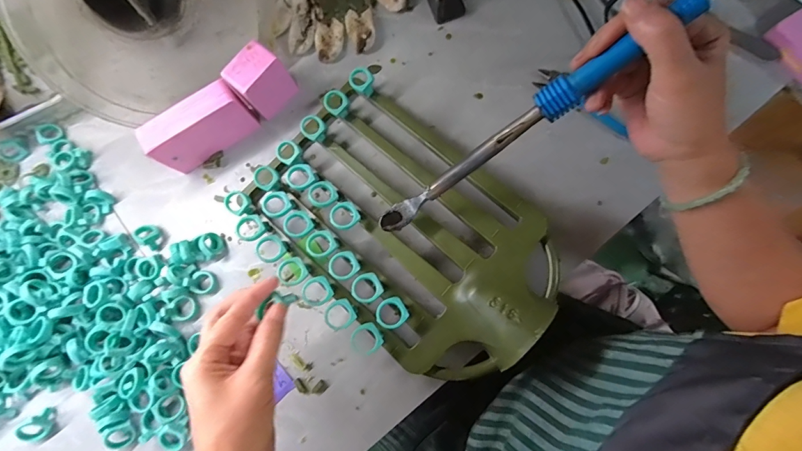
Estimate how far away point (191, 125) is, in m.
0.404
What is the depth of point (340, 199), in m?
0.344
